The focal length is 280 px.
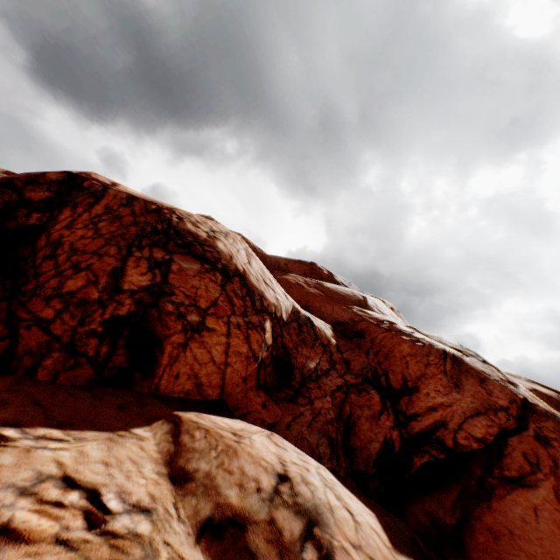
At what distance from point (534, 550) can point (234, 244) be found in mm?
16297

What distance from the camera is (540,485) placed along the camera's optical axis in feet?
37.6

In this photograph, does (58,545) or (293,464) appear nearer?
(58,545)

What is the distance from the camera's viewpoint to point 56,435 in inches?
194

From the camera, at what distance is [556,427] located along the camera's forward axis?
12.6m

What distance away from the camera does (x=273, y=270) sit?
2269 cm

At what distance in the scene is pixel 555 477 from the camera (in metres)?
11.5

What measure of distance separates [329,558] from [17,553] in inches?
167

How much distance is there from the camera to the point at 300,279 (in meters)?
21.0

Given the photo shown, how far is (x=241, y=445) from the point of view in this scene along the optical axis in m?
6.14

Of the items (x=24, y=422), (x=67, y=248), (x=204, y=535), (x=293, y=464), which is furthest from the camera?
(x=67, y=248)

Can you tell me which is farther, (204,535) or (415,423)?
(415,423)

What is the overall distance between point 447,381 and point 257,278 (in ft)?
32.0

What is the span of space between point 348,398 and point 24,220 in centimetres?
1293

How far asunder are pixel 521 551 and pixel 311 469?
1101 centimetres

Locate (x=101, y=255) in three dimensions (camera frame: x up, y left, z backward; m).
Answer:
(0.66, 4.88, -7.67)

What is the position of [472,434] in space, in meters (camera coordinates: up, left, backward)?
(-6.47, -8.05, -11.73)

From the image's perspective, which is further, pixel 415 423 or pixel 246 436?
pixel 415 423

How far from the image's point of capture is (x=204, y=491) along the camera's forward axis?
503cm

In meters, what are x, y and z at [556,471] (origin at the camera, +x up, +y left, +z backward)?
(-7.95, -11.48, -11.64)

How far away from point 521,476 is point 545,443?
190cm

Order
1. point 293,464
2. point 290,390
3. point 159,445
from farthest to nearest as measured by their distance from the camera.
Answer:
point 290,390 > point 293,464 > point 159,445

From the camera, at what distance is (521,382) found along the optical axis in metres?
21.3
